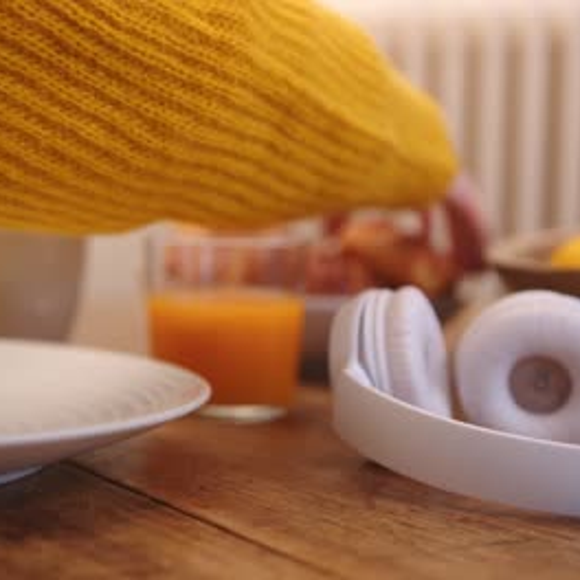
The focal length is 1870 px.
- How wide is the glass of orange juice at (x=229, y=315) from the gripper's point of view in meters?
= 0.084
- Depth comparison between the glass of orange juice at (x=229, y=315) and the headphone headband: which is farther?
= glass of orange juice
